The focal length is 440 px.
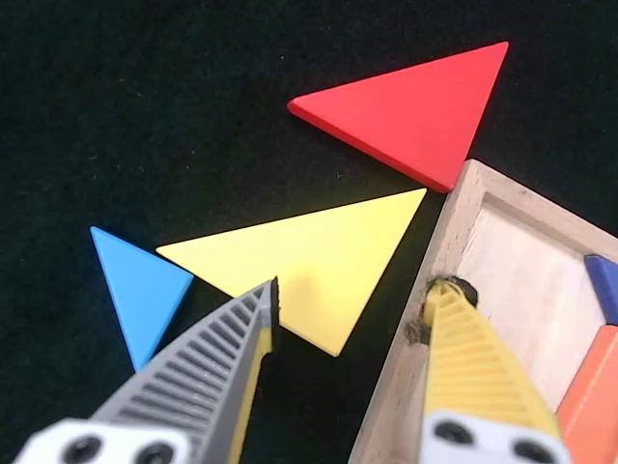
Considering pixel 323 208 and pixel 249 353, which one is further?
pixel 323 208

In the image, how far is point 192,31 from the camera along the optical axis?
15.4 cm

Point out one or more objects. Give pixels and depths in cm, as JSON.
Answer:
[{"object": "red triangle", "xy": [410, 112], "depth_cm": 15.9}, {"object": "yellow triangle", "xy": [309, 265], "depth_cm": 14.5}, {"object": "small light blue triangle", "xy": [142, 290], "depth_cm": 13.3}]

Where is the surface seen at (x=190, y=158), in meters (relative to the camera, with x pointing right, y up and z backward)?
(-0.037, 0.023, -0.149)

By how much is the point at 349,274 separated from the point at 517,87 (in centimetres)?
10.5

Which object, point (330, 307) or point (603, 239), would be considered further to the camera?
point (603, 239)

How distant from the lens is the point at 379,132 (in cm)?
15.6

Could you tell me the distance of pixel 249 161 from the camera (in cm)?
15.2

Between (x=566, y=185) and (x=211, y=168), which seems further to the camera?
(x=566, y=185)

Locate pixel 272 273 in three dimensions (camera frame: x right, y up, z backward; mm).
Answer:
(-8, -15, -143)

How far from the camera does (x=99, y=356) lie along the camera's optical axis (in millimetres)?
135

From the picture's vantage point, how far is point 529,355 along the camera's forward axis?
0.538 feet

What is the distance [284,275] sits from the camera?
0.144 metres

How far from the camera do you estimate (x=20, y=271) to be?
13.4 centimetres

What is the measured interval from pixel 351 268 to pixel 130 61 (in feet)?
0.334

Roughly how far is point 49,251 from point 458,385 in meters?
0.121

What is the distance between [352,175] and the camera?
6.28 inches

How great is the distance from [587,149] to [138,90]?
0.176 meters
